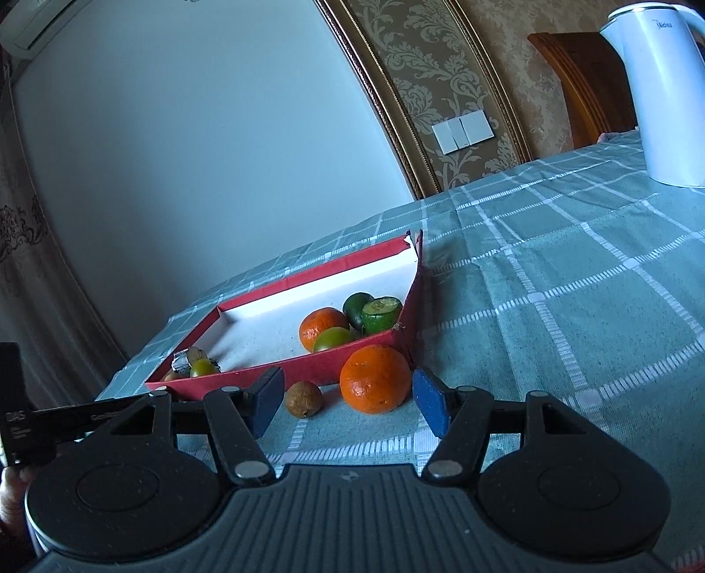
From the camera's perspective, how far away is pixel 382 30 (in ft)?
2.321

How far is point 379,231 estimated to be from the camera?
59.2 cm

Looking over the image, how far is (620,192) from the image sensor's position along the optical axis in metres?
0.294

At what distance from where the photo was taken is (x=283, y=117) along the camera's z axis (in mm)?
865

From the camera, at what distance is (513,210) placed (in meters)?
0.397

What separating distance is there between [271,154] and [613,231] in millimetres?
902

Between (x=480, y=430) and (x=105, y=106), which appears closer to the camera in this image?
(x=480, y=430)

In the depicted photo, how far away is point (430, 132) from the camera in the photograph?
0.824 m

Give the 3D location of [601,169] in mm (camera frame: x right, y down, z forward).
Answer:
(406, -205, 386)

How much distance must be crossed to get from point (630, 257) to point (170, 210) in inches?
45.06

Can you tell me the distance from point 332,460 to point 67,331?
1244 mm

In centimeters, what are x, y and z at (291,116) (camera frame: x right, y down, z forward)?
(-17.1, -53.3, 86.5)

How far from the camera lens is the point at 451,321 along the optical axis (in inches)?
9.92

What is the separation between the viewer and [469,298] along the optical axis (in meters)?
0.269

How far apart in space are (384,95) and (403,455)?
88.5 cm

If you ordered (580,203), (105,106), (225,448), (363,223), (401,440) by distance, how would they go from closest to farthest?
(225,448) < (401,440) < (580,203) < (363,223) < (105,106)

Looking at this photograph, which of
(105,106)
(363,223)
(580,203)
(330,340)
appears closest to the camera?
(330,340)

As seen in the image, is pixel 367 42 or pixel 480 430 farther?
pixel 367 42

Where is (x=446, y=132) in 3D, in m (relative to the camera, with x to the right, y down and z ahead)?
(0.274, -0.463, 0.823)

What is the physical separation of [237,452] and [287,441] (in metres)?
0.166

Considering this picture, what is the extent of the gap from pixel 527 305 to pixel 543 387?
84 mm

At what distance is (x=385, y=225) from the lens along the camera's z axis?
0.613m

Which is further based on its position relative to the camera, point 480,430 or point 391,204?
point 391,204
